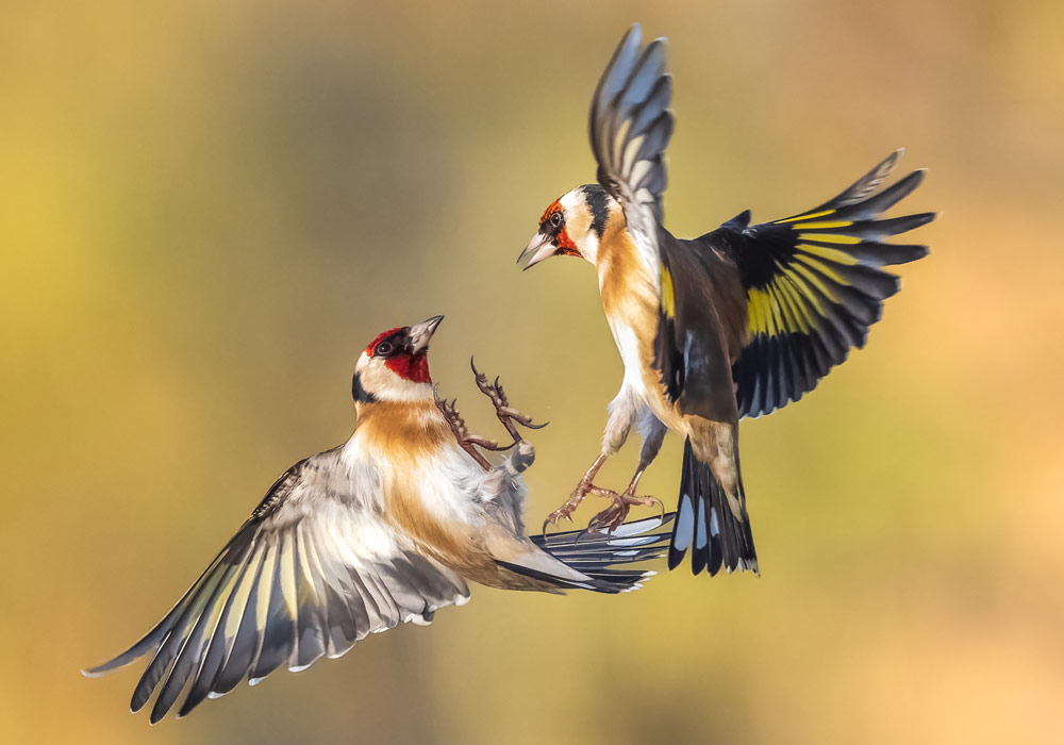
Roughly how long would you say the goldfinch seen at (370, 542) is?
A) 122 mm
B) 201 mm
A
